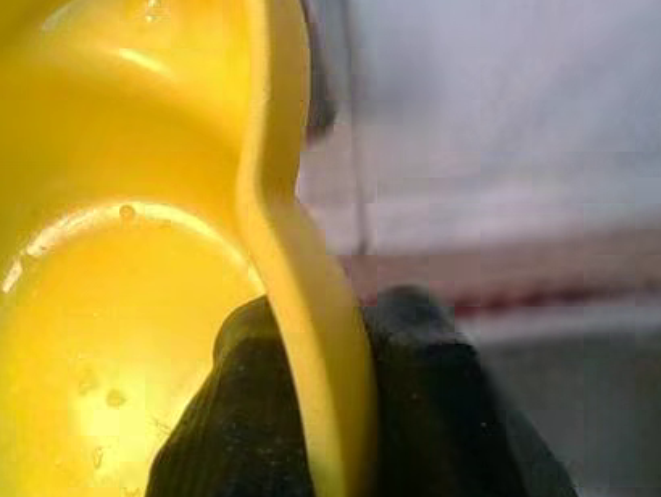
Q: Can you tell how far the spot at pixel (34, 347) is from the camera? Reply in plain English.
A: The range from the camera to the spot at pixel (34, 347) is 14 cm.
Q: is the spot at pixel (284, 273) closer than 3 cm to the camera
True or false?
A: false
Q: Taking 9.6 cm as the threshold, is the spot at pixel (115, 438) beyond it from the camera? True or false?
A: true
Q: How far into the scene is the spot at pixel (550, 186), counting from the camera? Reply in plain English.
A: The depth of the spot at pixel (550, 186) is 41 cm.
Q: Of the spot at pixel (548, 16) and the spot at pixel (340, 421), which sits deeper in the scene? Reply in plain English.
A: Of the two, the spot at pixel (548, 16) and the spot at pixel (340, 421), the farther is the spot at pixel (548, 16).
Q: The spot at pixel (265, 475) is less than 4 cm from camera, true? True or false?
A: false
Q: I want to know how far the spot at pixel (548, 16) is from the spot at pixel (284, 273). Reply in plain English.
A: distance from the spot at pixel (548, 16) to the spot at pixel (284, 273) is roughly 35 cm
